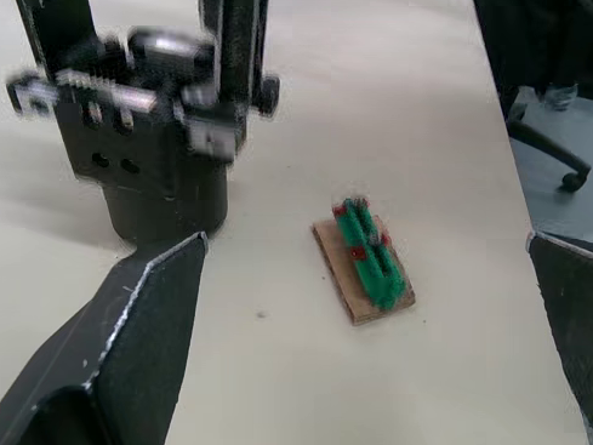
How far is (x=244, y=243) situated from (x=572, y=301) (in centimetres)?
13.6

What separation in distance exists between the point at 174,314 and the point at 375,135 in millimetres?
197

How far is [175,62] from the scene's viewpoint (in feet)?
0.567

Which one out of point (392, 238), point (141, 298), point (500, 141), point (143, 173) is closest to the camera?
point (141, 298)

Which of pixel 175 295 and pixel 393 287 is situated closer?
pixel 175 295

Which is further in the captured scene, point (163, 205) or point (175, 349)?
point (163, 205)

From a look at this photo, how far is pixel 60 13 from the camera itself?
0.150m

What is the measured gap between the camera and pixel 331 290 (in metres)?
0.184

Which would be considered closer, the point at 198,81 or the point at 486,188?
the point at 198,81

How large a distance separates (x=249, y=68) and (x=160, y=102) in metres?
0.029

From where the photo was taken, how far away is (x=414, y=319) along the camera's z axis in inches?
6.90

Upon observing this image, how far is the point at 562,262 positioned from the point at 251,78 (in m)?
0.104

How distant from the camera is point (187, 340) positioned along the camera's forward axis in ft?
0.294

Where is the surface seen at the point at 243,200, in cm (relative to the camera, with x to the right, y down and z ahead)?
(-2.3, -1.0, 21.4)

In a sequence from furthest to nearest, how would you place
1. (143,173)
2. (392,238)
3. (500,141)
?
(500,141), (392,238), (143,173)

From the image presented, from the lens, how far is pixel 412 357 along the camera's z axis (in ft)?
0.539

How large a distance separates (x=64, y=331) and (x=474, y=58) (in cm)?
33.6

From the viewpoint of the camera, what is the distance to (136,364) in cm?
6.8

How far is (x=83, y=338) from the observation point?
6.5 centimetres

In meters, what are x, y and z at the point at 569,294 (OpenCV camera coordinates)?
(0.049, 0.013, 0.081)

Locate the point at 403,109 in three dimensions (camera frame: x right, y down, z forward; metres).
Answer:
(0.064, -0.067, 0.278)

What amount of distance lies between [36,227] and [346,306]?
12.5 centimetres

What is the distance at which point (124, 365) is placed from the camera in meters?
0.065
